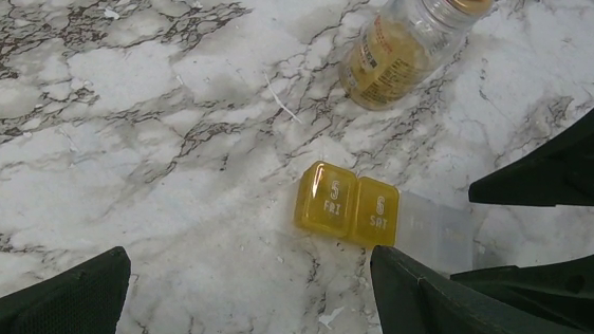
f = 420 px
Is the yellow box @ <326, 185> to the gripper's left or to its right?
Right, as far as I can tell.
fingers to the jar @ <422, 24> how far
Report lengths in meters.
Looks like 0.164 m.
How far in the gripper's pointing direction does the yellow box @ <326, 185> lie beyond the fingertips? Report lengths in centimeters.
The yellow box @ <326, 185> is 7.7 cm ahead.
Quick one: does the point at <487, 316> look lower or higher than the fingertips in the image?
The point at <487, 316> is lower in the image.
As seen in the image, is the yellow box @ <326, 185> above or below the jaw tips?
The yellow box @ <326, 185> appears above the jaw tips in the image.
